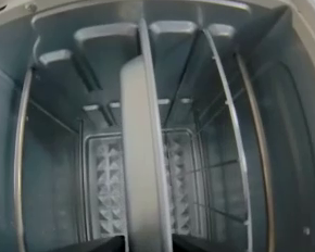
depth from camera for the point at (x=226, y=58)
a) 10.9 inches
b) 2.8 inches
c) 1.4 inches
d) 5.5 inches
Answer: d
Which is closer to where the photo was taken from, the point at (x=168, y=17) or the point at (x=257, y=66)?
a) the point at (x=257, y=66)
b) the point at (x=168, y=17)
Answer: b
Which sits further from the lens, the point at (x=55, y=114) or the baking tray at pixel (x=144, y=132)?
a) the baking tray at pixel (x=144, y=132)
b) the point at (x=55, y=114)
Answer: b
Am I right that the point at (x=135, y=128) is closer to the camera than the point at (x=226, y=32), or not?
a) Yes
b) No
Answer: a
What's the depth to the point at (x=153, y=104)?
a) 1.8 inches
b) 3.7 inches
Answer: b
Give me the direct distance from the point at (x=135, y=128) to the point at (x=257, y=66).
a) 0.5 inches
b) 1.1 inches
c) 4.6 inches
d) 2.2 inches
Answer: c
